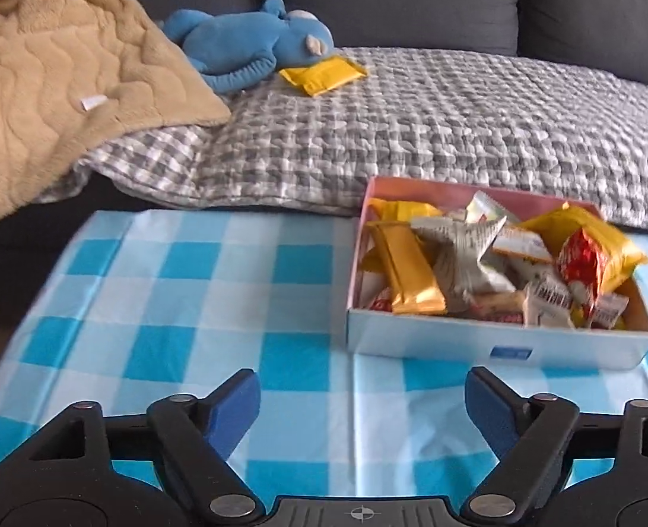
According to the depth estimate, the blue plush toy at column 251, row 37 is 66cm from the camera.
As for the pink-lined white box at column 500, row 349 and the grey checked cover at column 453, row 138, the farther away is the grey checked cover.
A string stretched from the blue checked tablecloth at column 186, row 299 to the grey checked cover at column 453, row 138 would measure 34cm.
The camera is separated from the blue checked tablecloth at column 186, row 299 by 38cm.
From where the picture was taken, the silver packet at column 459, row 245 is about 33cm away.
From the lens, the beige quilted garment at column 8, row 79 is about 49cm away.
